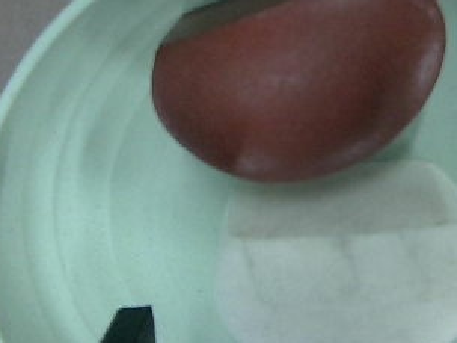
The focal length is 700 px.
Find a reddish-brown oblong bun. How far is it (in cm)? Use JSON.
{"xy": [288, 79], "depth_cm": 13.9}
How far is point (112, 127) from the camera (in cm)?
17.9
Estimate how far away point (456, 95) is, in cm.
17.9
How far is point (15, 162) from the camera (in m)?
0.167
